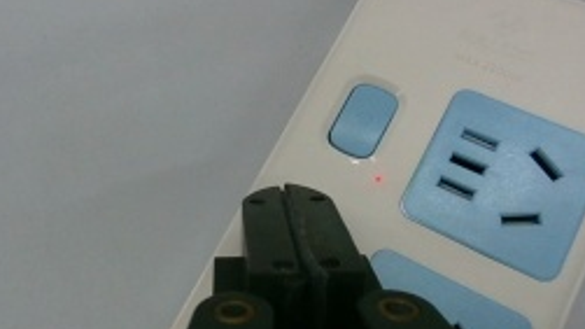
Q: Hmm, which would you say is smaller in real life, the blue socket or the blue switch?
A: the blue switch
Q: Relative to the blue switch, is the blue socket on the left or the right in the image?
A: right
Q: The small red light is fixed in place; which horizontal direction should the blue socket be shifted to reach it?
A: left
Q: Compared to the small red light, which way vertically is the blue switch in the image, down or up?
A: up
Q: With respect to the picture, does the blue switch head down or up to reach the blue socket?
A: down
